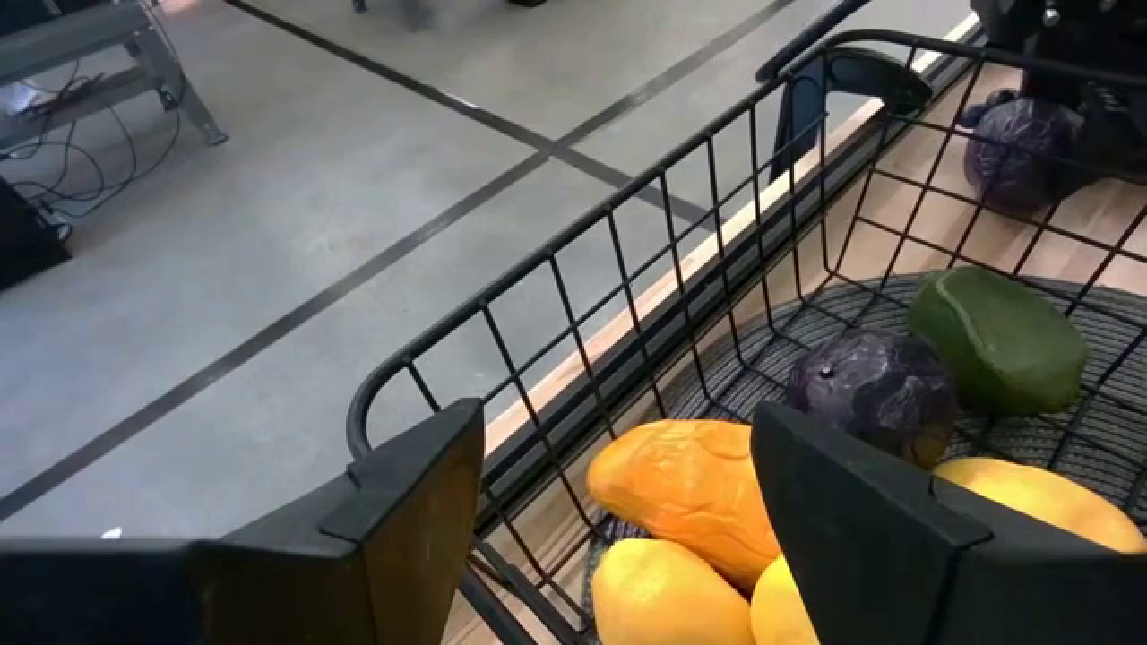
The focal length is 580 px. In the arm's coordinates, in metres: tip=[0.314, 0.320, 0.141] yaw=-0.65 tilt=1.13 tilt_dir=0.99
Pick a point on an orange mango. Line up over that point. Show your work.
Orange mango: pixel (690, 484)
Where the gripper would land: (657, 613)
Offset right in the picture ≈ 0.016 m
Offset up in the picture ≈ 0.044 m
Picture right, in the arm's axes = (cos(yaw), sin(yaw)) = (cos(-0.65), sin(-0.65)) = (0.796, -0.605)
Picture up, in the arm's axes = (-sin(yaw), cos(yaw)) = (0.605, 0.796)
Move = offset right × picture right + offset up × picture up = 0.016 × (0.796, -0.605) + 0.044 × (0.605, 0.796) = (0.039, 0.025) m
Target = tip + move = (0.314, 0.320) + (0.039, 0.025) = (0.353, 0.345) m
Length of the move = √(0.039² + 0.025²) = 0.046 m
Already lined up (within 0.02 m)? 0.046 ≥ 0.02, so no
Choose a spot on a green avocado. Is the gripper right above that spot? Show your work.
Green avocado: pixel (1000, 339)
Where the gripper would land: (657, 613)
Offset right in the picture ≈ 0.159 m
Offset up in the picture ≈ 0.110 m
Picture right, in the arm's axes = (cos(yaw), sin(yaw)) = (cos(-0.65), sin(-0.65)) = (0.796, -0.605)
Picture up, in the arm's axes = (-sin(yaw), cos(yaw)) = (0.605, 0.796)
Move = offset right × picture right + offset up × picture up = 0.159 × (0.796, -0.605) + 0.110 × (0.605, 0.796) = (0.193, -0.009) m
Target = tip + move = (0.314, 0.320) + (0.193, -0.009) = (0.507, 0.311) m
Length of the move = √(0.193² + (-0.009)²) = 0.193 m
Lined up (within 0.02 m)? 0.193 ≥ 0.02, so no
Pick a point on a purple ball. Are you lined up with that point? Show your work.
Purple ball: pixel (873, 391)
Where the gripper would land: (657, 613)
Offset right in the picture ≈ 0.090 m
Offset up in the picture ≈ 0.076 m
Picture right, in the arm's axes = (cos(yaw), sin(yaw)) = (cos(-0.65), sin(-0.65)) = (0.796, -0.605)
Picture up, in the arm's axes = (-sin(yaw), cos(yaw)) = (0.605, 0.796)
Move = offset right × picture right + offset up × picture up = 0.090 × (0.796, -0.605) + 0.076 × (0.605, 0.796) = (0.118, 0.006) m
Target = tip + move = (0.314, 0.320) + (0.118, 0.006) = (0.432, 0.326) m
Length of the move = √(0.118² + 0.006²) = 0.118 m
Lined up (within 0.02 m)? 0.118 ≥ 0.02, so no
